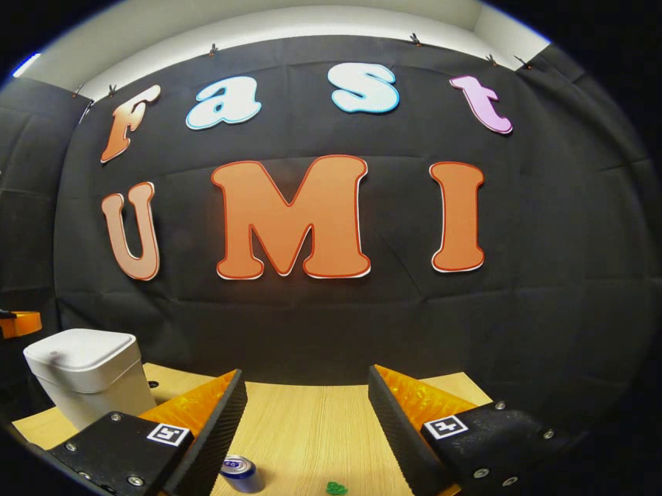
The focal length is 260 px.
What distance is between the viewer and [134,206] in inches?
21.59

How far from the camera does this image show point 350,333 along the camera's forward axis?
0.585 metres

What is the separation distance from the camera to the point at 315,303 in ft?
1.889

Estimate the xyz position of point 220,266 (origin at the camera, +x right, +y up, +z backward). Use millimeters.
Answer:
(-271, -50, -566)

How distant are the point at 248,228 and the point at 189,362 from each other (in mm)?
514

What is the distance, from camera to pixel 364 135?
55.7cm

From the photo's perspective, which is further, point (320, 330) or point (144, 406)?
point (320, 330)

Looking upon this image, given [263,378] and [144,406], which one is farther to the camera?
[263,378]

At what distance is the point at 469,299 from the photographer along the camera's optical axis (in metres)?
0.577

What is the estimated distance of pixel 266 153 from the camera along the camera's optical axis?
21.95 inches

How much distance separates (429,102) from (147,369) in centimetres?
129.8

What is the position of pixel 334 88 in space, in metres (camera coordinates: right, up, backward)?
(0.030, 0.512, -0.565)

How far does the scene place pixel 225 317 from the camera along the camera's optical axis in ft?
1.907

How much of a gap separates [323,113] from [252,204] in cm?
33.0

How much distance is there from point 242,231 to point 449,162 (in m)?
0.558

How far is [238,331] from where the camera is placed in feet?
1.920

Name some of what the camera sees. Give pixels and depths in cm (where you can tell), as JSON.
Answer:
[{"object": "white bin", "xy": [90, 367]}, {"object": "blue can", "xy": [242, 472]}, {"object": "green paper", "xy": [335, 487]}, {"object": "wooden desk", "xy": [311, 433], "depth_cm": 40.2}]
